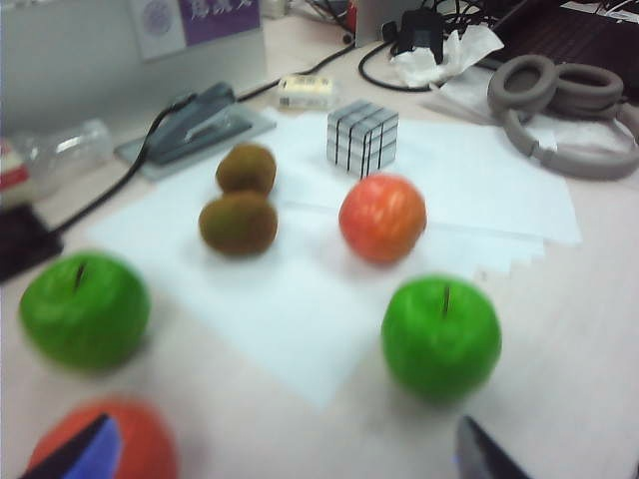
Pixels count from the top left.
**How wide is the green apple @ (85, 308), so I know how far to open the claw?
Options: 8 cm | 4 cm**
8 cm

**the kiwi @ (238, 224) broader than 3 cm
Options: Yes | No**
Yes

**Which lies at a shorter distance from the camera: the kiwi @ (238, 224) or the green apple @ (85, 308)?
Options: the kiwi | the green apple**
the green apple

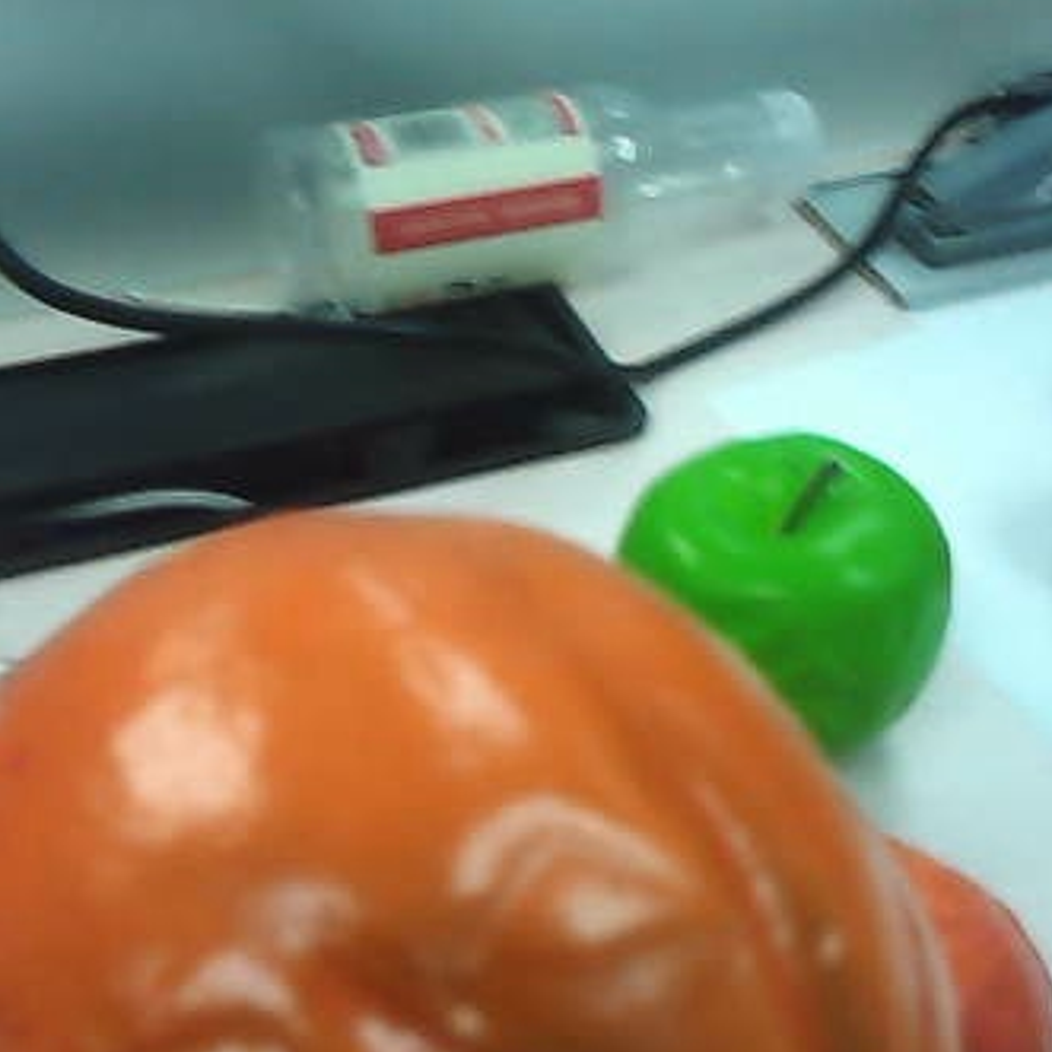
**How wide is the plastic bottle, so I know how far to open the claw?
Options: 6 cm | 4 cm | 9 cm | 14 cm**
6 cm

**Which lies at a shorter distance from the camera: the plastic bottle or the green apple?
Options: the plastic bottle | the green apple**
the green apple

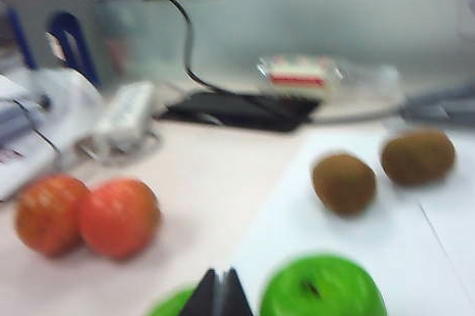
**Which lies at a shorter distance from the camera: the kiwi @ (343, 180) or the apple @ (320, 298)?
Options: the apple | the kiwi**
the apple

